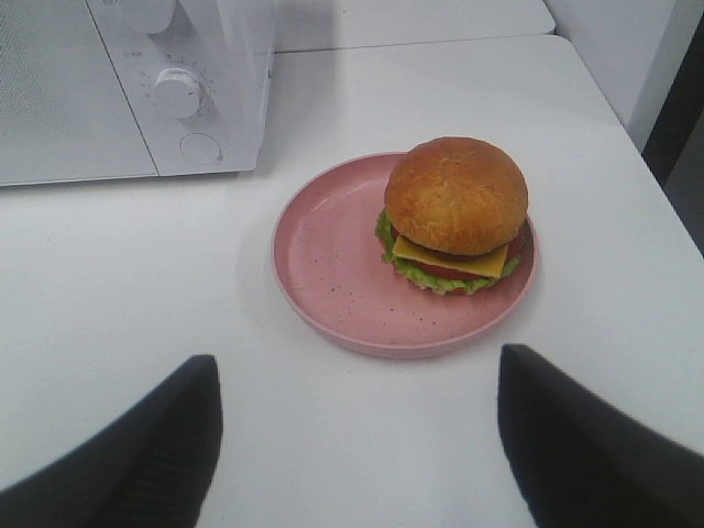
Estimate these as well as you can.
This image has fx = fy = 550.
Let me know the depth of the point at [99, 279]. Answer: 46.1 centimetres.
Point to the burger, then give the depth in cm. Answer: [457, 212], 35.7 centimetres
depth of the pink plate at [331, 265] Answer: 44.4 centimetres.
